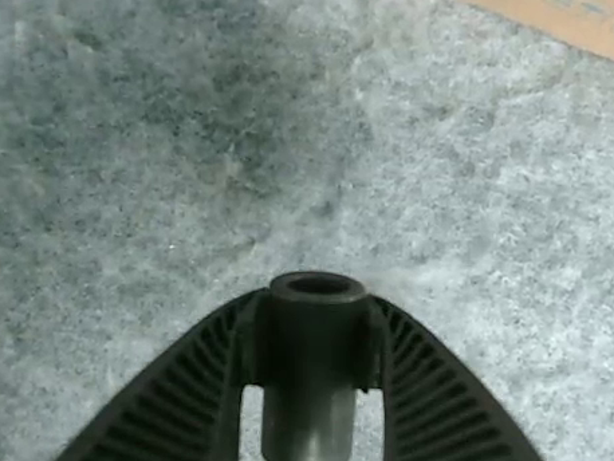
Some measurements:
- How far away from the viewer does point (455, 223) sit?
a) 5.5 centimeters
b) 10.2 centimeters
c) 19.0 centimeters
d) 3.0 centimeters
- c
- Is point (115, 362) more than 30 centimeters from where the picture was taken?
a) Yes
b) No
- b
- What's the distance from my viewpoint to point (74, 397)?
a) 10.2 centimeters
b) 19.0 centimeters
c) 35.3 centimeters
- b
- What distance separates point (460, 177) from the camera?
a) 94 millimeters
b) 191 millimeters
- b
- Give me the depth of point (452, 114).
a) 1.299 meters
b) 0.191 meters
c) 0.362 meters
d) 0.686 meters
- b
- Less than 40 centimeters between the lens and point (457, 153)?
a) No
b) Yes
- b
